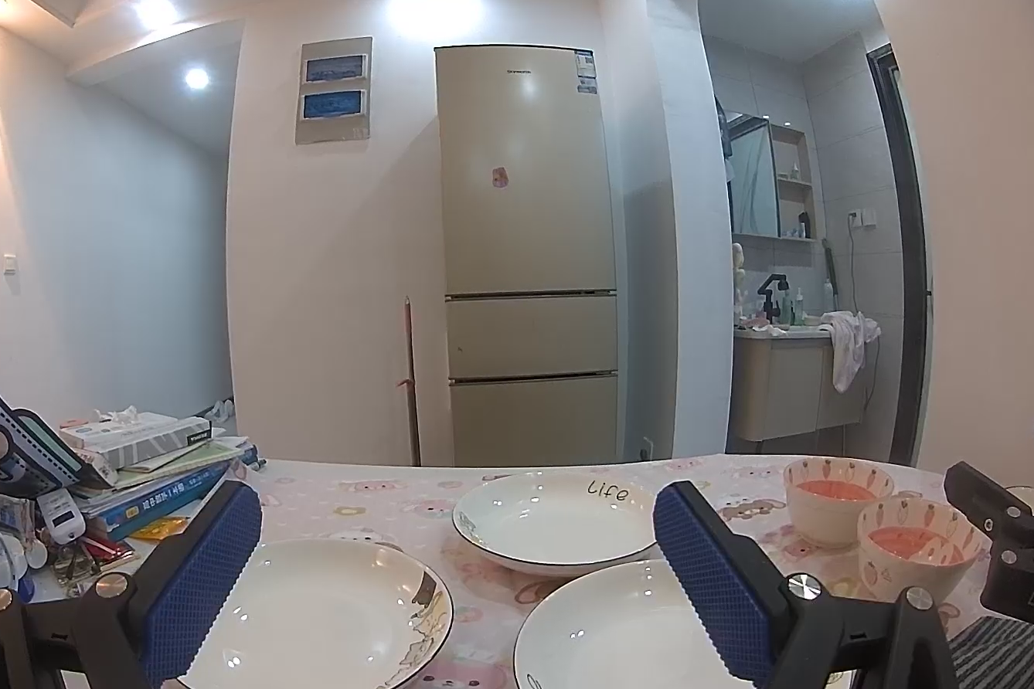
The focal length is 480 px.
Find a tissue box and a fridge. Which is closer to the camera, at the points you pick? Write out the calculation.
Tissue box: at (125, 444), depth ≈ 44.9 cm
Fridge: at (525, 165), depth ≈ 133.9 cm
Depths: 44.9 < 133.9
Answer: tissue box
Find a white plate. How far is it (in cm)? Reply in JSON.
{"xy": [619, 667], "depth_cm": 22.3}
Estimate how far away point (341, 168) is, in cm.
180.5
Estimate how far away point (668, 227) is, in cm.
150.2
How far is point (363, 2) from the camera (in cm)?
173.3
